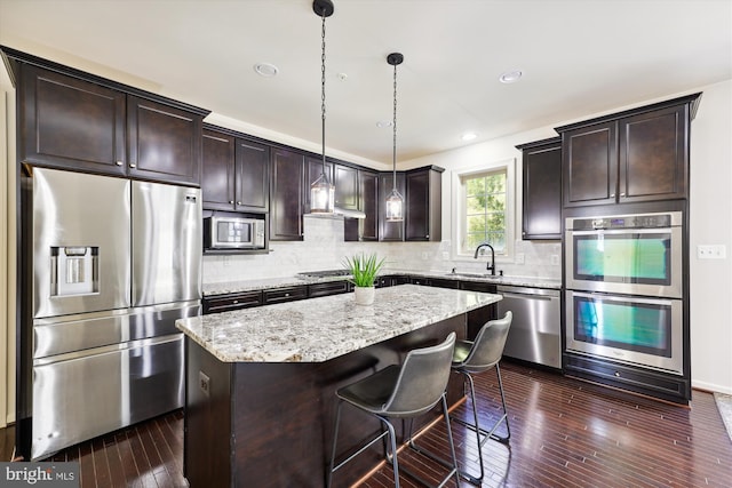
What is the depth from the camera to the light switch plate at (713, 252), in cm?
288.9
